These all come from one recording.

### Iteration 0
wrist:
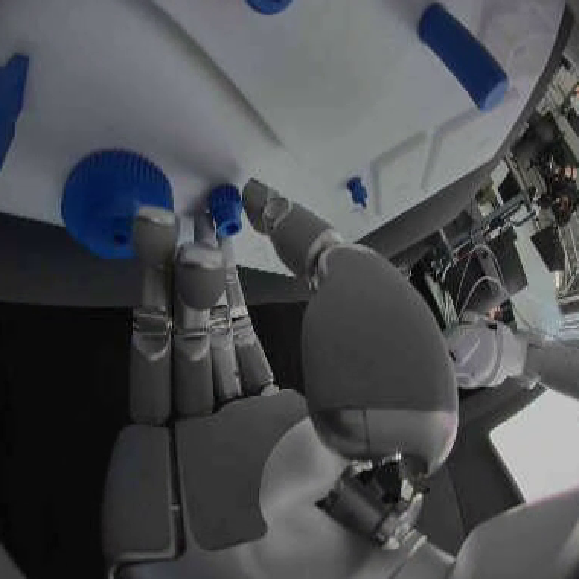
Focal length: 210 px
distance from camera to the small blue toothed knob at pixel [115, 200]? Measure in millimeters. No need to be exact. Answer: approx. 63 millimetres
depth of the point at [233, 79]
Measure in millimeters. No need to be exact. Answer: approx. 54 millimetres
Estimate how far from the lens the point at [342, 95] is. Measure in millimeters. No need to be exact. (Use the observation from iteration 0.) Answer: approx. 78 millimetres
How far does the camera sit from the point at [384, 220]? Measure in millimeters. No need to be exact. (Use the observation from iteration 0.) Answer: approx. 279 millimetres

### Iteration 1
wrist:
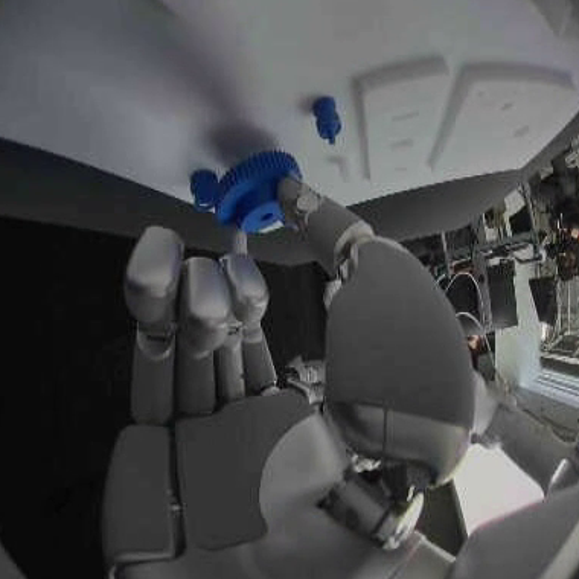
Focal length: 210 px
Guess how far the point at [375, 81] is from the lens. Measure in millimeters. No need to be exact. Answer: approx. 77 millimetres

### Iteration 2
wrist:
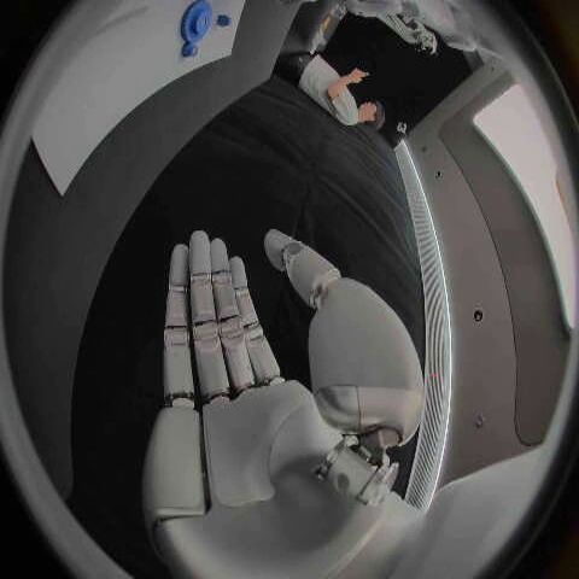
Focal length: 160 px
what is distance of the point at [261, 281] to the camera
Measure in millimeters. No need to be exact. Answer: approx. 519 millimetres
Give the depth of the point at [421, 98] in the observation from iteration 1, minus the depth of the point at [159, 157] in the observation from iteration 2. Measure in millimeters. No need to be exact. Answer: -130 millimetres
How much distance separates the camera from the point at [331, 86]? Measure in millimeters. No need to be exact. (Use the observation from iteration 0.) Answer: approx. 72 millimetres
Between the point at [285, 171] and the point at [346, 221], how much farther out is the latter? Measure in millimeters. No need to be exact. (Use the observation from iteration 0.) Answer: approx. 110 millimetres
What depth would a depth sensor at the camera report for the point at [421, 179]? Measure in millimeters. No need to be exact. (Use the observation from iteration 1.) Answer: approx. 185 millimetres
